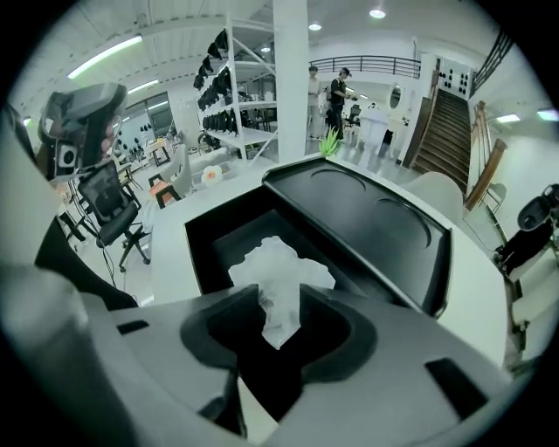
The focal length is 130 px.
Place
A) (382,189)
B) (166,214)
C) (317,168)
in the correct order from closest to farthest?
(382,189) → (317,168) → (166,214)

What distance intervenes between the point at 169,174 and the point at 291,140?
1263mm

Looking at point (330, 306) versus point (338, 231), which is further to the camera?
point (338, 231)

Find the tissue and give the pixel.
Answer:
(279,278)

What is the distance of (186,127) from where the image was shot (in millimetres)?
3725

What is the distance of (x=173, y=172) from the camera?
0.900m

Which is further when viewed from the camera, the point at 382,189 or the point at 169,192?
the point at 169,192

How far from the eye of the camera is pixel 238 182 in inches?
13.19

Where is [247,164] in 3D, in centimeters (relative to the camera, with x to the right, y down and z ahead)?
(-37.2, -66.4, 144.0)

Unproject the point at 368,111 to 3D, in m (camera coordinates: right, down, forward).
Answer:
(0.199, -0.249, 0.211)

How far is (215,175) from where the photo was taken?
1.521 meters

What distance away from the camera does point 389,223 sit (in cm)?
11.9

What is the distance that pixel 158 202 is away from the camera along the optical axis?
2.113 feet

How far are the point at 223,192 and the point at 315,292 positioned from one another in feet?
0.968

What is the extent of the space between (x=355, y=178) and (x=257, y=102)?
148.3 cm

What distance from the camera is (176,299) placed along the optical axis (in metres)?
0.137

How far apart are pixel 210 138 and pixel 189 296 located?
3415mm

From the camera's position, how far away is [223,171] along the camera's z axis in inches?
66.35
